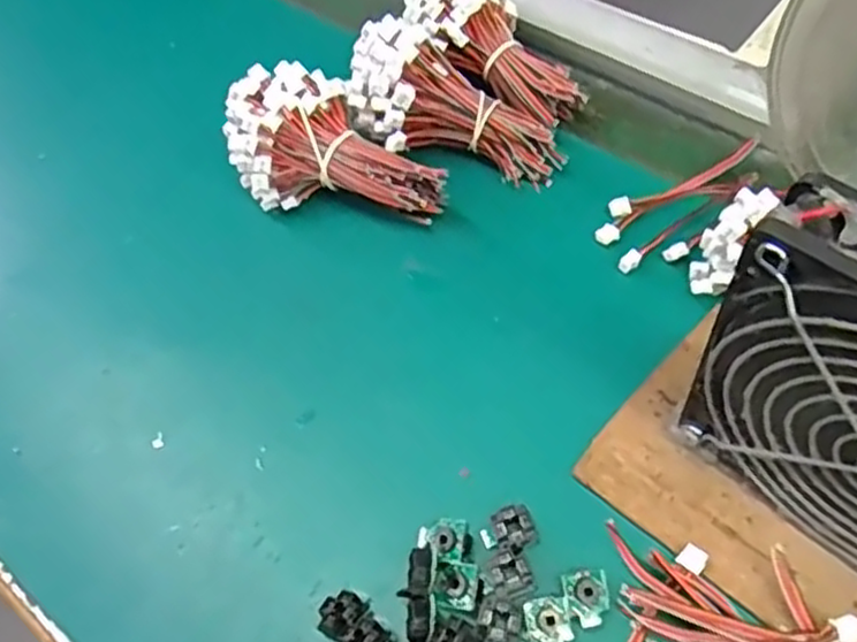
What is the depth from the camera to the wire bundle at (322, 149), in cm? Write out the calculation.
Edge pixels: (228, 154), (447, 173)
Physical size across the line of sight ≈ 10.1 cm
Size in the image = √((447 - 228)² + (173 - 154)²) = 220 px
Focal length ≈ 790 px
Depth = focal length · physical size / size in the image = 790 · 10.1 / 220 = 36.3 cm
